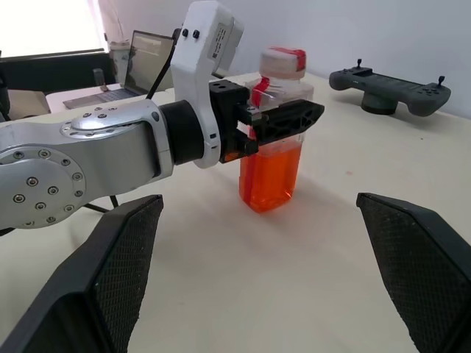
Which of the bottle seen at (x=268, y=172) or the cap seen at (x=280, y=62) sits with a smaller gap to the image's lower border?
=> The bottle
Using top-left origin pixel coordinates, which of the cap seen at (x=280, y=62) or the bottle seen at (x=268, y=172) has the maximum vertical coordinate?
=> The bottle
